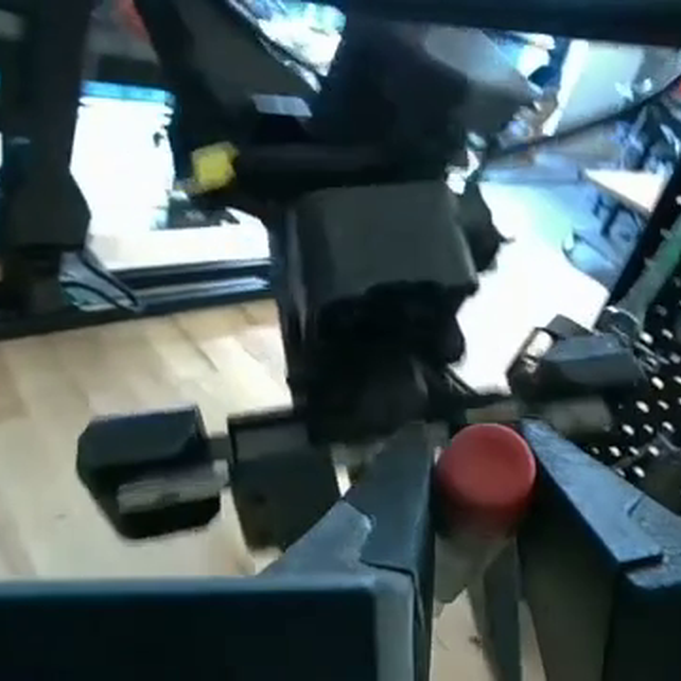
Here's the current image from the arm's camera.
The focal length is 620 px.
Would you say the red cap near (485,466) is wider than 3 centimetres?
nope
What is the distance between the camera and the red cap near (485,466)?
I'd say 3.3 inches.
